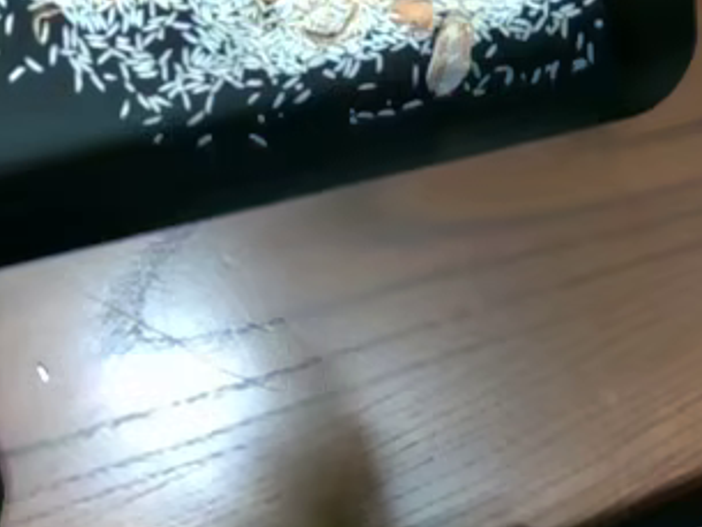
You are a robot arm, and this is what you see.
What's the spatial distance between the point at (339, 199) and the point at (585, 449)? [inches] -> The distance is about 6 inches.
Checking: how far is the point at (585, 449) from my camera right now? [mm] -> The point at (585, 449) sits about 338 millimetres away.
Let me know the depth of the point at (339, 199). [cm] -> It's about 28 centimetres away.
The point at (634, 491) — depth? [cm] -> Approximately 35 centimetres.
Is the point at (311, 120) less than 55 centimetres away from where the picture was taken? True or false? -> true
